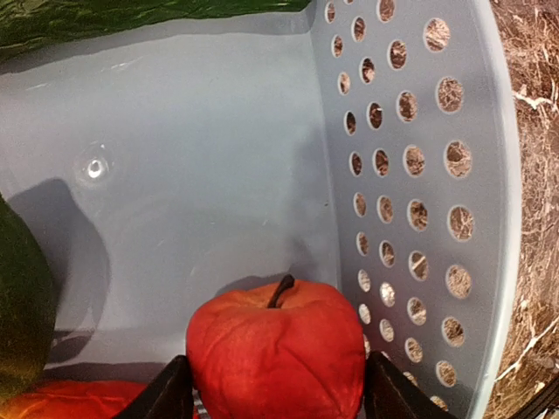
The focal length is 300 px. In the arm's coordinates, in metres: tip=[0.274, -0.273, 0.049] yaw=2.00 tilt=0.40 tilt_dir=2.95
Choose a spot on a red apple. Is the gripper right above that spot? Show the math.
Red apple: at (275, 349)
Spot straight below the gripper: (279, 369)
Offset right in the picture ~ -0.005 m
Offset up in the picture ~ 0.019 m
Picture right, in the arm's axes = (cos(yaw), sin(yaw)) = (cos(2.00), sin(2.00)) = (-0.416, 0.909)
Picture up, in the arm's axes = (-sin(yaw), cos(yaw)) = (-0.909, -0.416)
Move = offset right * picture right + offset up * picture up = -0.005 * (-0.416, 0.909) + 0.019 * (-0.909, -0.416) = (-0.015, -0.012) m
New position = tip + move = (0.274, -0.273) + (-0.015, -0.012) = (0.259, -0.285) m
Length of the move = sqrt((-0.015)**2 + (-0.012)**2) = 0.019 m
Lined up (within 0.02 m)? 0.019 < 0.02, so yes
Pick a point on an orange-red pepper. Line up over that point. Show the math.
Orange-red pepper: at (70, 399)
Spot straight below the gripper: (279, 369)
Offset right in the picture ~ -0.081 m
Offset up in the picture ~ -0.016 m
Picture right, in the arm's axes = (cos(yaw), sin(yaw)) = (cos(2.00), sin(2.00)) = (-0.416, 0.909)
Picture up, in the arm's axes = (-sin(yaw), cos(yaw)) = (-0.909, -0.416)
Move = offset right * picture right + offset up * picture up = -0.081 * (-0.416, 0.909) + (-0.016) * (-0.909, -0.416) = (0.048, -0.067) m
New position = tip + move = (0.274, -0.273) + (0.048, -0.067) = (0.322, -0.340) m
Length of the move = sqrt(0.048**2 + (-0.067)**2) = 0.082 m
Lined up already (within 0.02 m)? 0.082 >= 0.02, so no
